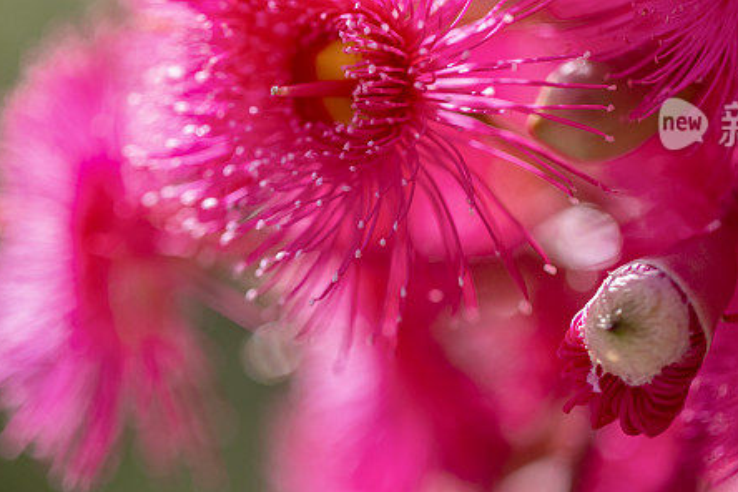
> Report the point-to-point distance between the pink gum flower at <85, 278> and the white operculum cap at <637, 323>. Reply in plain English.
59 mm
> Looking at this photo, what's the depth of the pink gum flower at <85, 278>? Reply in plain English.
I'd say 158 mm.
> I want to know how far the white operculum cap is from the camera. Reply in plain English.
Approximately 112 mm.
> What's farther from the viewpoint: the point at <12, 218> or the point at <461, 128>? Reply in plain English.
The point at <12, 218>, I'd say.
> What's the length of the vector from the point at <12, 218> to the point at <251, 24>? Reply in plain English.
Close to 43 mm.
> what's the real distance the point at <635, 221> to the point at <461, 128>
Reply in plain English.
Around 14 mm, point to point.
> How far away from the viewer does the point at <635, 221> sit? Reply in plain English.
Maybe 129 mm.
